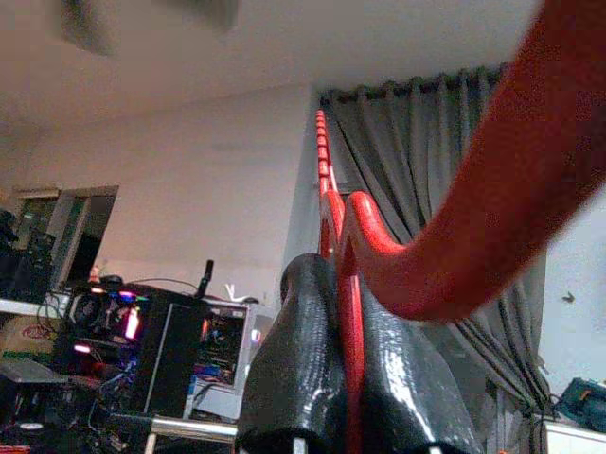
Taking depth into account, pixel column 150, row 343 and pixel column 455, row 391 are 107.2 cm apart.
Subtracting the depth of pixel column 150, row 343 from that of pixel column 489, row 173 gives -95.5 cm.
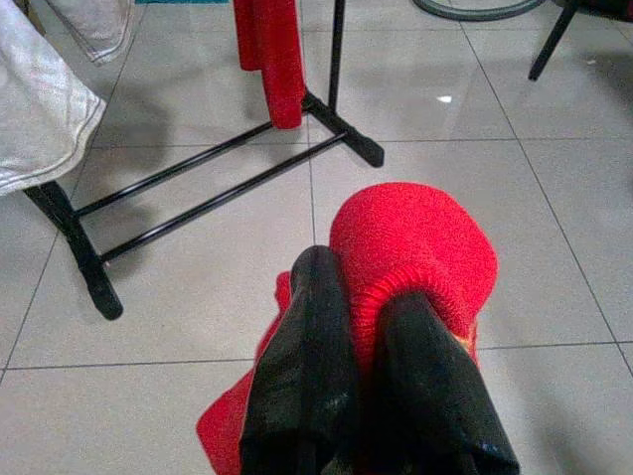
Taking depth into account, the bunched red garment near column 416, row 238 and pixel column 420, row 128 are 96.1 cm apart.
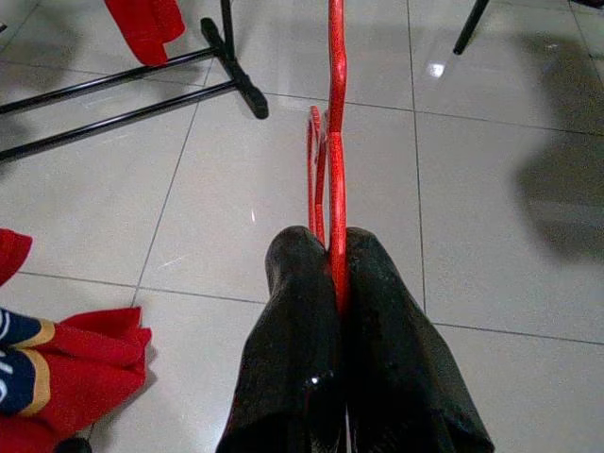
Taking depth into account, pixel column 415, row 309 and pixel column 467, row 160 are 86.9 cm apart.
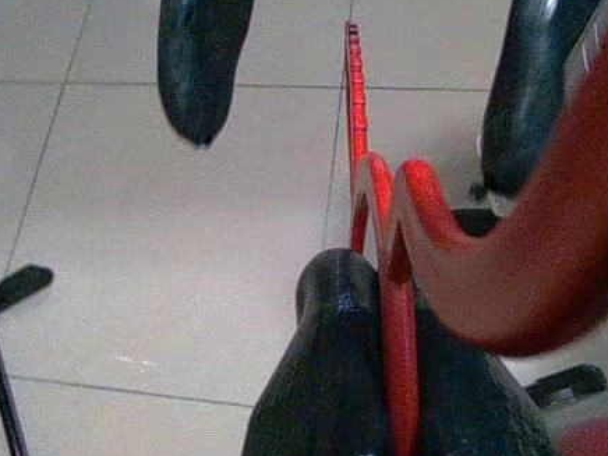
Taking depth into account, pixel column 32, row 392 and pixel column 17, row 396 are 2.5 cm apart.
